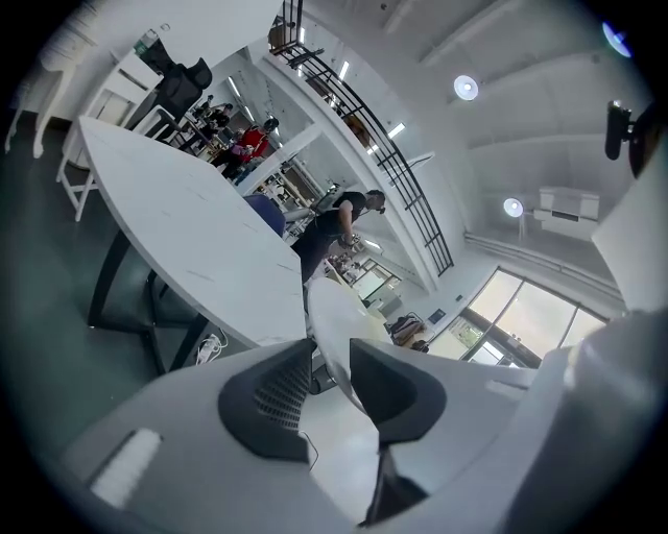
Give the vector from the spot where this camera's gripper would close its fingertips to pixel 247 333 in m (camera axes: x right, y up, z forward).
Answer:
(-0.131, -0.046, 0.091)

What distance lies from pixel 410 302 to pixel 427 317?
74.7 cm

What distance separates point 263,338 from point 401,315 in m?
4.982

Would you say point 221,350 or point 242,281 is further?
point 221,350

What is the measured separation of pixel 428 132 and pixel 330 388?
18.939 feet

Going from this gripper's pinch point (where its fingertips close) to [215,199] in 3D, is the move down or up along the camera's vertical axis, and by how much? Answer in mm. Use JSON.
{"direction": "up", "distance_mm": 256}

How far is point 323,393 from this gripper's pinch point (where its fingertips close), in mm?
1485

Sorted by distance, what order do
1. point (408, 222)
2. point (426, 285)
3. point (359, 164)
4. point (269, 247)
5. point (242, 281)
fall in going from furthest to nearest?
point (426, 285), point (408, 222), point (359, 164), point (269, 247), point (242, 281)

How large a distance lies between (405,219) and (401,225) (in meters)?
0.172

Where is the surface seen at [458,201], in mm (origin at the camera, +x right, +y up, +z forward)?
(3798, 1904, 3877)

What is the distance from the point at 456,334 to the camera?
3.496 meters

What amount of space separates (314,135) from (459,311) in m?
5.431

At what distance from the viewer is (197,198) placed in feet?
1.041

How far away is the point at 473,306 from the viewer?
358.4 centimetres

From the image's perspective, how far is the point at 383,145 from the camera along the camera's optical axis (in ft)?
9.926

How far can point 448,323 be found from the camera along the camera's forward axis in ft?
11.710

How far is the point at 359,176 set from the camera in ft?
9.592

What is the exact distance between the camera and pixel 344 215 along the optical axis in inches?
52.37

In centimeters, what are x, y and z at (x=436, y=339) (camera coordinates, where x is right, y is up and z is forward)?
(285.2, -207.8, 367.3)

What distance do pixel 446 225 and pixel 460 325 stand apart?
9.655 feet

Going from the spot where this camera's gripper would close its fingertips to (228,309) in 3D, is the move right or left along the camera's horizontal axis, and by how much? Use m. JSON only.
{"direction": "left", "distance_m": 0.161}

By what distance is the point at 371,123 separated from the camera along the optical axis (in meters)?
2.788

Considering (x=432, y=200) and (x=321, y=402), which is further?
(x=432, y=200)

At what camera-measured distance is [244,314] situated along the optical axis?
223mm

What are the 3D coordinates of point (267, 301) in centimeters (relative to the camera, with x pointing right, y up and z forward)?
(-13.3, -7.7, 30.4)

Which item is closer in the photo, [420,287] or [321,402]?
[321,402]

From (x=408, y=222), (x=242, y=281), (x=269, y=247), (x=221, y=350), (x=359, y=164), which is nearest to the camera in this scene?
(x=242, y=281)
